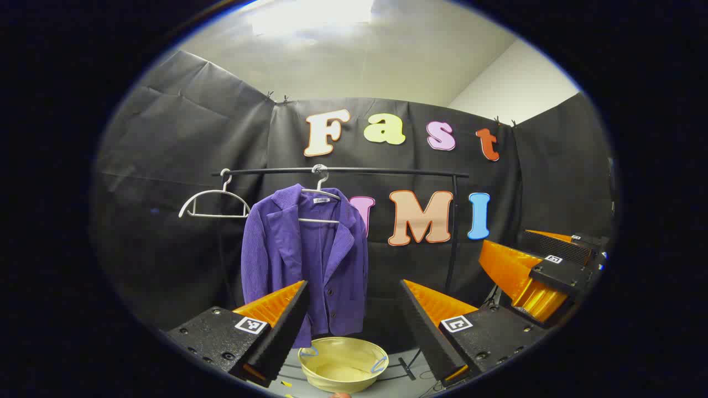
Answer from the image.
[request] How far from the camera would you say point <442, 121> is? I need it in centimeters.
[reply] Depth: 85.6cm.
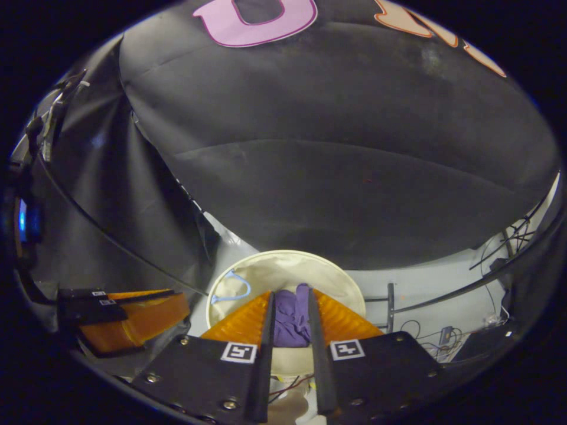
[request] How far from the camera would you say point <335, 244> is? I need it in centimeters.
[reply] Depth: 69.2cm.
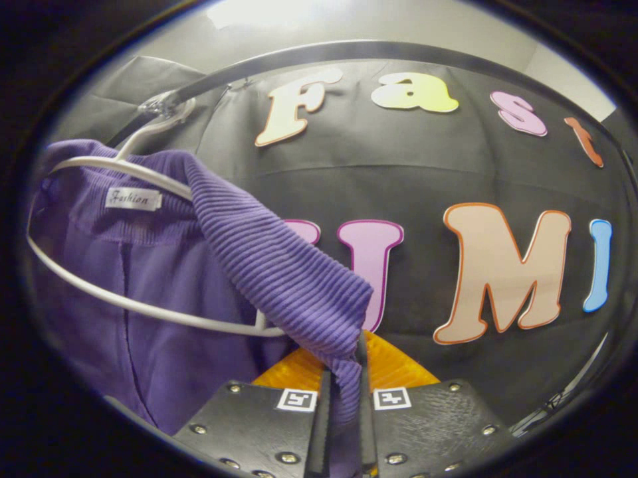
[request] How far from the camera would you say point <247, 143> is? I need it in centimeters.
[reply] Depth: 55.1cm.
